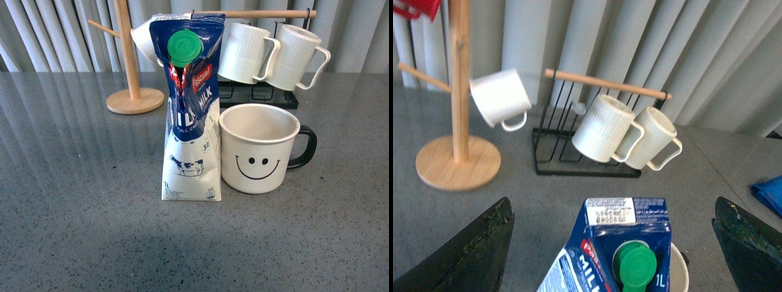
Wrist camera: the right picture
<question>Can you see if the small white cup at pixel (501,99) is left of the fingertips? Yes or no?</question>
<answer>yes</answer>
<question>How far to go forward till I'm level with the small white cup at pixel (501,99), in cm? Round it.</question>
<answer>25 centimeters</answer>
